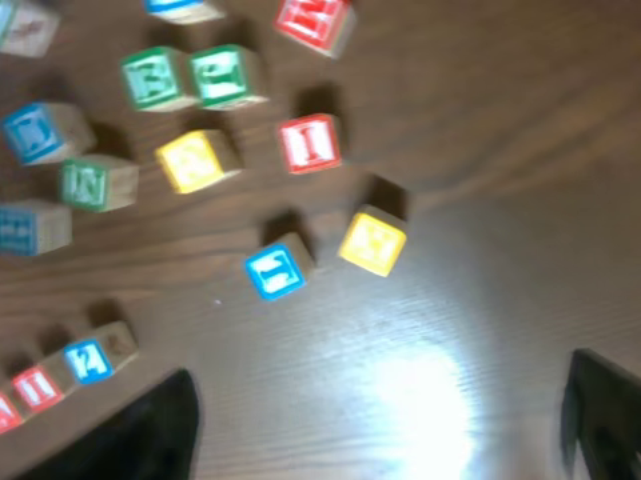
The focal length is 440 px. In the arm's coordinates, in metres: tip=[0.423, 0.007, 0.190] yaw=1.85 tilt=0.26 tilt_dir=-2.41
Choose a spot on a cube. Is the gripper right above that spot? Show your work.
Cube: pixel (375, 239)
Spot straight below the gripper: (403, 242)
Error right in the image ≈ -0.017 m
Error up in the image ≈ 0.002 m
Image right, in the arm's axes = (cos(yaw), sin(yaw)) = (cos(1.85), sin(1.85)) = (-0.276, 0.961)
Image up, in the arm's axes = (-sin(yaw), cos(yaw)) = (-0.961, -0.276)
Move = error right * image right + error up * image up = -0.017 * (-0.276, 0.961) + 0.002 * (-0.961, -0.276) = (0.003, -0.017) m
New position = tip + move = (0.423, 0.007) + (0.003, -0.017) = (0.426, -0.010) m
Distance to move = sqrt(0.003^2 + (-0.017)^2) = 0.017 m
Lined up (within 0.02 m)? 0.017 < 0.02, so yes
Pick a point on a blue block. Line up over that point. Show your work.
Blue block: pixel (271, 267)
Spot straight below the gripper: (403, 242)
Error right in the image ≈ -0.082 m
Error up in the image ≈ -0.018 m
Image right, in the arm's axes = (cos(yaw), sin(yaw)) = (cos(1.85), sin(1.85)) = (-0.276, 0.961)
Image up, in the arm's axes = (-sin(yaw), cos(yaw)) = (-0.961, -0.276)
Move = error right * image right + error up * image up = -0.082 * (-0.276, 0.961) + (-0.018) * (-0.961, -0.276) = (0.040, -0.074) m
New position = tip + move = (0.423, 0.007) + (0.040, -0.074) = (0.463, -0.067) m
Distance to move = sqrt(0.040^2 + (-0.074)^2) = 0.084 m
Already lined up (within 0.02 m)? 0.084 >= 0.02, so no
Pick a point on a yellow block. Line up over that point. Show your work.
Yellow block: pixel (184, 155)
Spot straight below the gripper: (403, 242)
Error right in the image ≈ -0.133 m
Error up in the image ≈ 0.051 m
Image right, in the arm's axes = (cos(yaw), sin(yaw)) = (cos(1.85), sin(1.85)) = (-0.276, 0.961)
Image up, in the arm's axes = (-sin(yaw), cos(yaw)) = (-0.961, -0.276)
Move = error right * image right + error up * image up = -0.133 * (-0.276, 0.961) + 0.051 * (-0.961, -0.276) = (-0.012, -0.142) m
New position = tip + move = (0.423, 0.007) + (-0.012, -0.142) = (0.411, -0.135) m
Distance to move = sqrt((-0.012)^2 + (-0.142)^2) = 0.143 m
Already lined up (within 0.02 m)? 0.143 >= 0.02, so no
